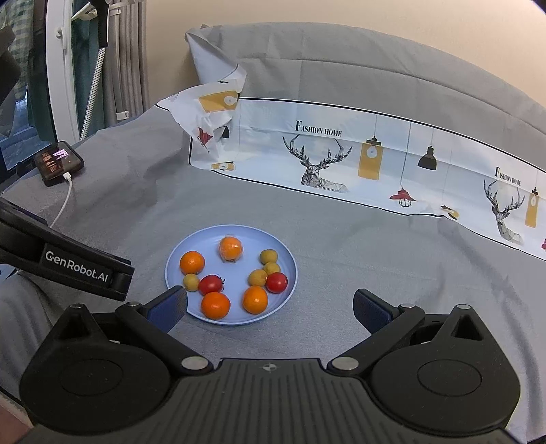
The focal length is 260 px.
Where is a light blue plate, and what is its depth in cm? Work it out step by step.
Position in the image: (203, 241)
Edges: (165, 275), (297, 275)
Size in pixels = 297 - 165 = 132 px
Physical size ≈ 19.4 cm
Distance from the camera = focal length · physical size / size in pixels = 260 · 19.4 / 132 = 38.2 cm
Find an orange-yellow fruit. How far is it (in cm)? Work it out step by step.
Position in the image: (255, 298)
Edges: (242, 300), (267, 300)
Size in pixels = 267 - 242 = 25 px
Physical size ≈ 3.3 cm
Distance from the camera = focal length · physical size / size in pixels = 260 · 3.3 / 25 = 34.3 cm
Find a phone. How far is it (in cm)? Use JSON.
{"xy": [57, 159], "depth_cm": 30.8}
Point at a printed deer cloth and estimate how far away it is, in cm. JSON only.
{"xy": [362, 156], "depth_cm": 64.3}
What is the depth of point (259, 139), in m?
0.70
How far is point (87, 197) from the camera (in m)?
0.33
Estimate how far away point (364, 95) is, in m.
0.57
